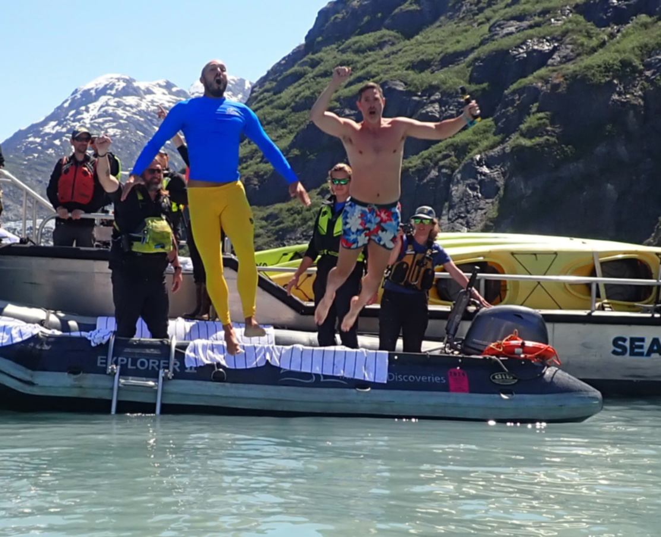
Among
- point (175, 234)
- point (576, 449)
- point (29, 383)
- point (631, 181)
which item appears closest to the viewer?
point (576, 449)

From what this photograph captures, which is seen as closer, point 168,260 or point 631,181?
point 168,260

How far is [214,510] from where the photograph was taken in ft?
18.4

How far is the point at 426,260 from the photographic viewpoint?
10.0 meters

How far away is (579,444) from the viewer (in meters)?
8.27

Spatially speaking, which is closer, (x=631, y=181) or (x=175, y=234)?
(x=175, y=234)

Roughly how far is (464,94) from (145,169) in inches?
109

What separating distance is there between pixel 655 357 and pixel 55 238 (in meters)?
7.67

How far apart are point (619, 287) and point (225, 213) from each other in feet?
25.0

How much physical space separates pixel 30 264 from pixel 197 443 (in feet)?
16.9

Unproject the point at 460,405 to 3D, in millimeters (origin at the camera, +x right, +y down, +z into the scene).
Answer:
(1263, 1332, 9562)

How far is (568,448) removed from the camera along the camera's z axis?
802cm

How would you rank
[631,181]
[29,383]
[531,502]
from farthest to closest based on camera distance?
[631,181] > [29,383] > [531,502]

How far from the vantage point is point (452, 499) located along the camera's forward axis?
6.02m

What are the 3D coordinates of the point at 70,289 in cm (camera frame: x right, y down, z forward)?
(-317, 25, 1200)

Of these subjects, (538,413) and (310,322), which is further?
(310,322)

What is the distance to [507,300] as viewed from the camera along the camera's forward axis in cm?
1347

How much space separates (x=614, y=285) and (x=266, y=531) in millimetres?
10052

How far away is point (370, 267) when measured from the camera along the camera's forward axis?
28.6ft

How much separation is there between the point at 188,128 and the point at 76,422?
278 centimetres

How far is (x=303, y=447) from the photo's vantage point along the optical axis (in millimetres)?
7676

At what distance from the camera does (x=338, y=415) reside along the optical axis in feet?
31.5

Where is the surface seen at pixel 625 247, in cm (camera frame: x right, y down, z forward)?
(417, -30, 1393)
